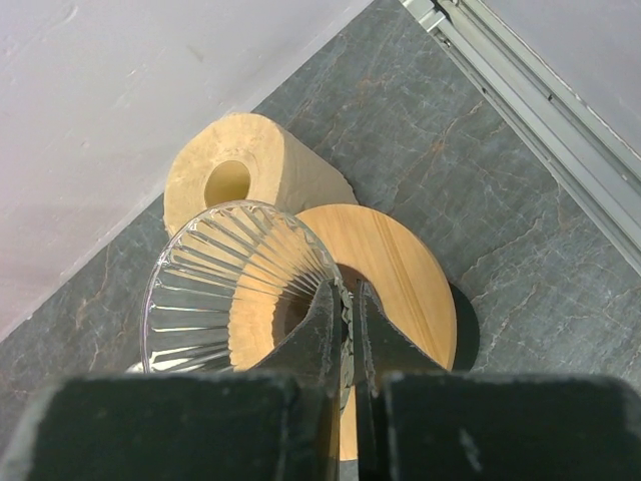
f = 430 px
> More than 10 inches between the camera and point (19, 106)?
Yes.
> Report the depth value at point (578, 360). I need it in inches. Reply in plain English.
10.6 inches from the camera.
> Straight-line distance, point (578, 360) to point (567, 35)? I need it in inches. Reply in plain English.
About 8.7 inches apart.
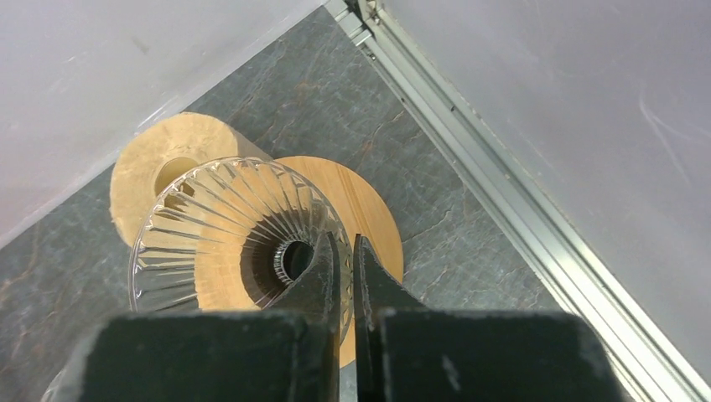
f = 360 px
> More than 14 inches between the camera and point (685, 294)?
No.
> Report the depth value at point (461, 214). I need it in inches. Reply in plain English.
12.6 inches from the camera.
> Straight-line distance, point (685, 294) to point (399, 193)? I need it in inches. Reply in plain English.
About 8.5 inches apart.
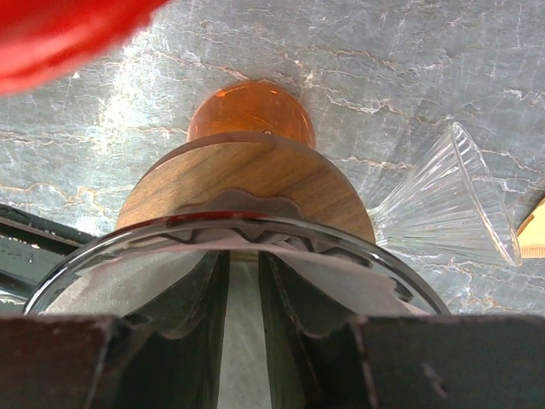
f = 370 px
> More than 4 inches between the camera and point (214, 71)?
Yes.
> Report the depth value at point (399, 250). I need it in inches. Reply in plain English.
12.2 inches from the camera.
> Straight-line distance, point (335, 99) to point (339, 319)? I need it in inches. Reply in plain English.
About 8.0 inches apart.
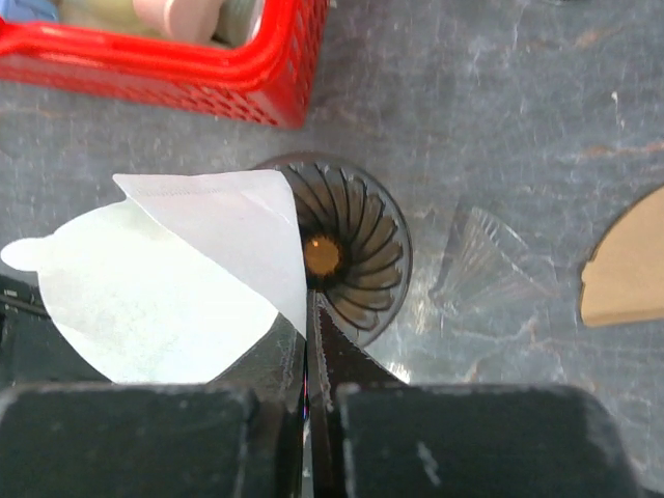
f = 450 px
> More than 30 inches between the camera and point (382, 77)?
No.
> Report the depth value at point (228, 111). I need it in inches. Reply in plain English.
14.7 inches from the camera.
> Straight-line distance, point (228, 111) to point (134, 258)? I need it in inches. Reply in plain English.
About 10.2 inches apart.
